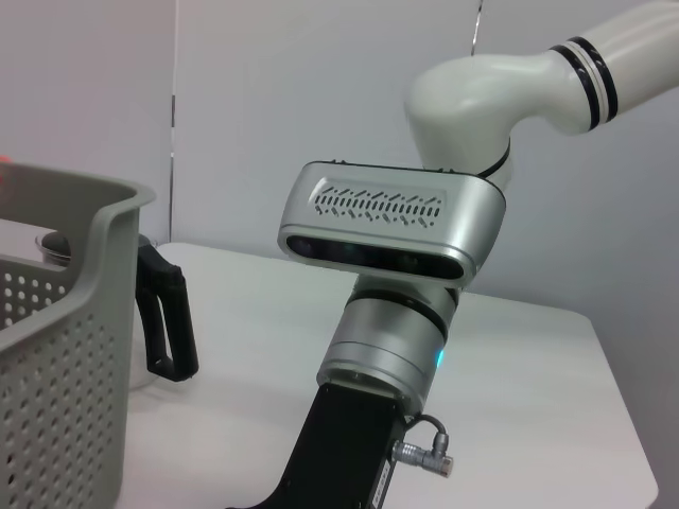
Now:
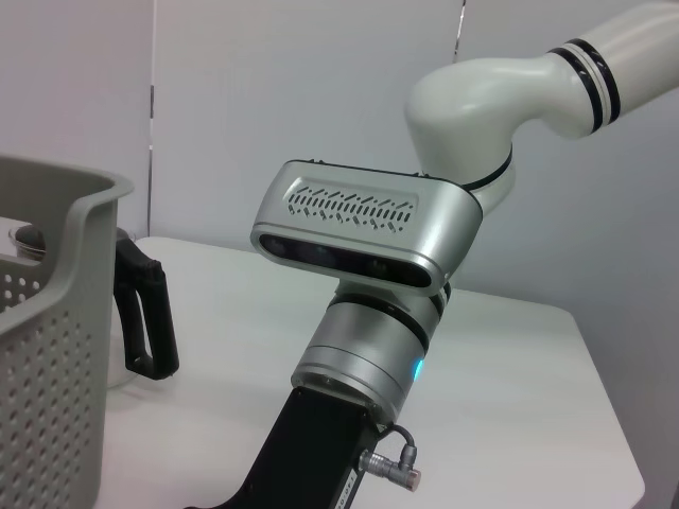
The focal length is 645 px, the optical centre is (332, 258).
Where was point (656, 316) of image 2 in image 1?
[674, 321]
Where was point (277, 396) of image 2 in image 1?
[297, 397]
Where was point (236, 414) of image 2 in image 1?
[253, 415]
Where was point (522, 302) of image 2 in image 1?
[539, 307]
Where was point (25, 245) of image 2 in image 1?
[52, 251]
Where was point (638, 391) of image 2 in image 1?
[657, 396]
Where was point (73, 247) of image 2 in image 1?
[97, 253]
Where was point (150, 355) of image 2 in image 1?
[170, 357]
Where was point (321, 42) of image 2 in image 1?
[338, 51]
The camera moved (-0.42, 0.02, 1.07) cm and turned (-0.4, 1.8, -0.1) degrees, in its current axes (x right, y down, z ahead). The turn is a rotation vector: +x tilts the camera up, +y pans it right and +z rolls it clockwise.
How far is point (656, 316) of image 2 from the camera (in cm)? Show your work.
In image 1: (674, 321)
Lens distortion: small
With the camera's turn undone = (674, 321) rotated by (0.4, -1.8, 0.1) degrees = (648, 316)
Disparity in x = 648 - 656 = -8 px, too small to triangulate
Estimated depth ≈ 81.3 cm
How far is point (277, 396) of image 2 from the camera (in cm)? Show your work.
In image 1: (297, 397)
Lens distortion: small
With the camera's turn undone = (297, 397) rotated by (0.4, -1.8, 0.1) degrees = (276, 393)
Disparity in y = 393 - 396 = -3 px, too small to triangulate
Estimated depth ≈ 52.0 cm
